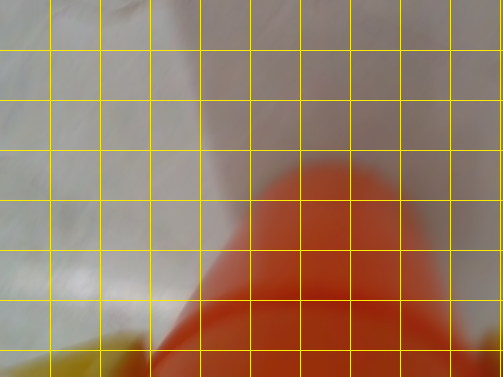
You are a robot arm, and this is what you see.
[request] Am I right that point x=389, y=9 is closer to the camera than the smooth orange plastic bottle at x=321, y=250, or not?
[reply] No
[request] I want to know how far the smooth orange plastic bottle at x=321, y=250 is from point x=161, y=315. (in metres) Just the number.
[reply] 0.095
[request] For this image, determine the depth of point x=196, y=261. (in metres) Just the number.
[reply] 0.172
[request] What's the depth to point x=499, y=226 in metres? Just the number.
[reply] 0.152
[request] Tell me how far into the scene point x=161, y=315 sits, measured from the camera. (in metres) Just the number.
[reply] 0.178
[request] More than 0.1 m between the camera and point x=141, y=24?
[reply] Yes
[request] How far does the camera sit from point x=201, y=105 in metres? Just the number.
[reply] 0.162
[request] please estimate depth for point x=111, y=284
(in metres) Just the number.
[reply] 0.179
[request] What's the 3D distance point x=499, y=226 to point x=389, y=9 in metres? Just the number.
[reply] 0.065
